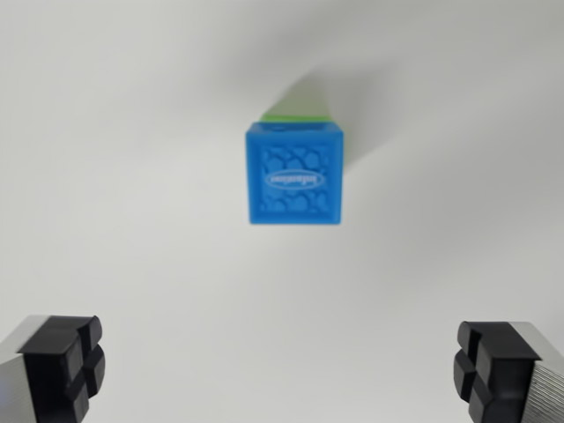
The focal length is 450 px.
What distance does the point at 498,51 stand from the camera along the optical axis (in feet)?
1.064

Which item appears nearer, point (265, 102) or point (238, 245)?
point (265, 102)

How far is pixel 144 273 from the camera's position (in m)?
0.387

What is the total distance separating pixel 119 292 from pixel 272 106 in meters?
0.211

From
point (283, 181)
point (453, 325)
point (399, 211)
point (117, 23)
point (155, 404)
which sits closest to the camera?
point (283, 181)

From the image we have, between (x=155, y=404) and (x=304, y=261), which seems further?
(x=155, y=404)

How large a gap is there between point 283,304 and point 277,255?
0.156ft

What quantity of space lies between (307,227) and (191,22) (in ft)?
0.585

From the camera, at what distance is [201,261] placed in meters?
0.382

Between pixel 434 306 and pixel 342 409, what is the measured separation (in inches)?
5.34

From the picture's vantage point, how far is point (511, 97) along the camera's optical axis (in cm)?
33.4

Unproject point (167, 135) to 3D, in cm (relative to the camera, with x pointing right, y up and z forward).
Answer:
(-9.4, 6.0, 34.9)

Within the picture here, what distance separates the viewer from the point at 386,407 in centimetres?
42.6

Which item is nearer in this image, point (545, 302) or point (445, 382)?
point (545, 302)

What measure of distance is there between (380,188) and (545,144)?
0.422 feet

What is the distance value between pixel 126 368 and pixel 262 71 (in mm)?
296

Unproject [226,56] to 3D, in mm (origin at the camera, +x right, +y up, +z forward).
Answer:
(-46, 115, 330)

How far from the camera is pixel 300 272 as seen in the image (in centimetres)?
38.3

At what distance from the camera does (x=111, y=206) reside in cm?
36.9

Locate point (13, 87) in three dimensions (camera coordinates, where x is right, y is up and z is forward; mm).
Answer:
(-208, 95, 340)

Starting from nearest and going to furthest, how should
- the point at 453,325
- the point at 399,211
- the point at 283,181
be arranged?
the point at 283,181
the point at 399,211
the point at 453,325

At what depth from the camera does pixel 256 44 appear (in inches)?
12.85

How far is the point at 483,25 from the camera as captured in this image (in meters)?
0.319
